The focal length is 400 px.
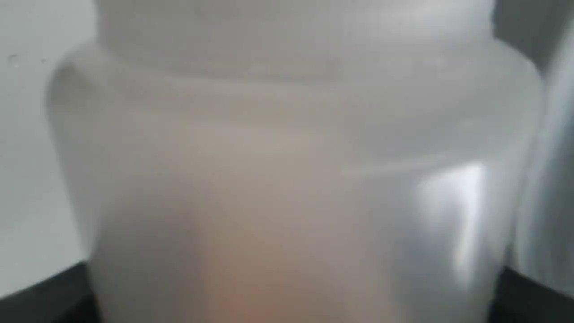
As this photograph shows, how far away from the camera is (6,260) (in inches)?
7.89

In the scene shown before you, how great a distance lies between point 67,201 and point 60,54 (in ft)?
0.273

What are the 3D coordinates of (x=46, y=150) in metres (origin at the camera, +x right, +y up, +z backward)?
(-0.132, 0.000, -0.220)

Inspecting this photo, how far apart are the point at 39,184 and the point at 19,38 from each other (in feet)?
0.259

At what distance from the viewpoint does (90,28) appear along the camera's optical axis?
24.6 centimetres

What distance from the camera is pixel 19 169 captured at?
209 millimetres

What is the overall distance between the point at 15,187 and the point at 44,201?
0.052 ft

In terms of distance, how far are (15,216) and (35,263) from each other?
1.06 inches

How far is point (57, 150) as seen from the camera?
226mm

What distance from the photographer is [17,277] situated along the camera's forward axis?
0.668 feet

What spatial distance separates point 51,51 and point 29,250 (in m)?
0.109

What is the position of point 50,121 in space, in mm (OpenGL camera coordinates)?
(-135, 17, -228)

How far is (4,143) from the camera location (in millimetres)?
205

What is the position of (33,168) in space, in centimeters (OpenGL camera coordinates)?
(-13.6, -0.9, -21.4)

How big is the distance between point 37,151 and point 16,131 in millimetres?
14

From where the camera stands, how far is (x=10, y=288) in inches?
7.91

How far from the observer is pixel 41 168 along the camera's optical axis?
0.711 ft

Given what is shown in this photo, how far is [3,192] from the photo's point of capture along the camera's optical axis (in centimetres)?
20.3
